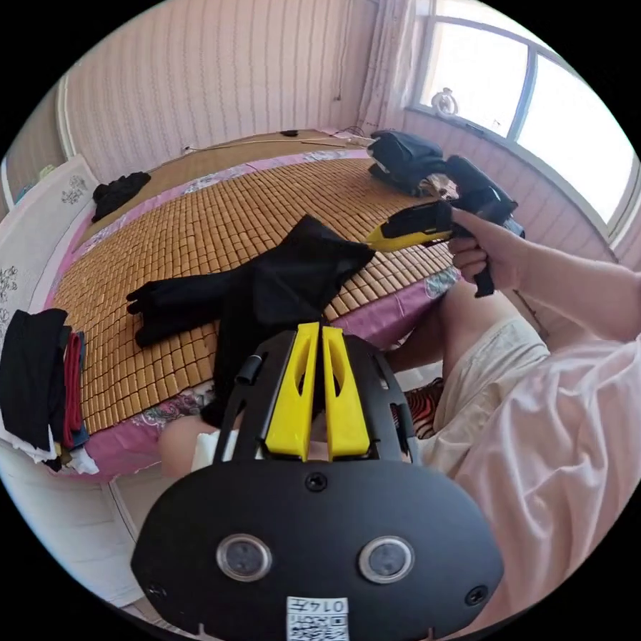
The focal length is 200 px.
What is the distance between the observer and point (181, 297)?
38.8cm

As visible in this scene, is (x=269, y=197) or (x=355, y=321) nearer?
(x=355, y=321)

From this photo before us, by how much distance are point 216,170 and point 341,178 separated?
2.514ft

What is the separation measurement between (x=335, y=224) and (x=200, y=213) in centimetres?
53.2

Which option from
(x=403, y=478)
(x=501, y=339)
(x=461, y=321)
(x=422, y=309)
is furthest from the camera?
(x=422, y=309)

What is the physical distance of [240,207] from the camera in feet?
2.16

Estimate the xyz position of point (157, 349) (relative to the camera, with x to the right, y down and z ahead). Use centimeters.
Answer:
(-37.2, 6.3, 36.8)

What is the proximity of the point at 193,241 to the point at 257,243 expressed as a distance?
233 mm

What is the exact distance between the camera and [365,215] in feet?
2.08

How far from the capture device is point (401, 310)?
480mm

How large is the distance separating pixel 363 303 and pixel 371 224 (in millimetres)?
328

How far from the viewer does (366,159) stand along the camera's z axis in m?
1.02

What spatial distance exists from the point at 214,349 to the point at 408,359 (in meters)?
0.64

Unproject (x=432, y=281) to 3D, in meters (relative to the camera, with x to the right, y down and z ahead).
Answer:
(0.318, -0.113, 0.512)

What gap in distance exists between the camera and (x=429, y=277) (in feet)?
1.66

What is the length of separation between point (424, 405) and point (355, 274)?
0.34 metres

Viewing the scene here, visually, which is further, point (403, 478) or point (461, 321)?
point (461, 321)

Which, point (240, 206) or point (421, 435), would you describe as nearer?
point (421, 435)

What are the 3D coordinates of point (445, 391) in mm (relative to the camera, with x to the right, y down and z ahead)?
(242, 138, 329)

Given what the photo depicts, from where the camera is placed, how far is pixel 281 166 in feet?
2.93

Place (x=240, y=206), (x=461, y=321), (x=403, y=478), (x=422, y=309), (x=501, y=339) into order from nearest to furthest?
(x=403, y=478) < (x=501, y=339) < (x=461, y=321) < (x=422, y=309) < (x=240, y=206)

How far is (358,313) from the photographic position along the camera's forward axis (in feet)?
1.43

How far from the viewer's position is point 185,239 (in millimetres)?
556
